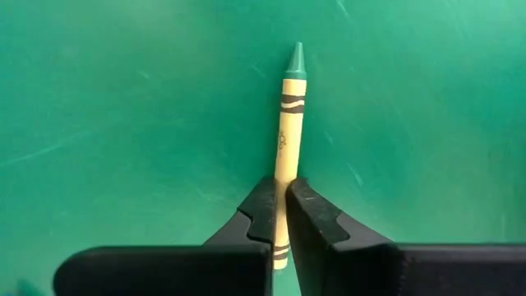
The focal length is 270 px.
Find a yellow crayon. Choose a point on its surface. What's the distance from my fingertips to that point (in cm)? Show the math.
Where the fingertips would meet: at (286, 191), depth ≈ 10.9 cm
Yellow crayon: at (294, 81), depth ≈ 9.5 cm
Forward = object depth − fingertip depth = 9.5 − 10.9 = -1.4 cm
Right of the fingertips ≈ 0.2 cm
Down from the fingertips ≈ -4.1 cm
Total distance = √(forward² + right² + down²) = √((-1.4)² + 0.2² + (-4.1)²) = 4.3 cm
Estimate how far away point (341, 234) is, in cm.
6.3
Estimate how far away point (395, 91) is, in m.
0.10
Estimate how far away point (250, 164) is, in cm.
11.0
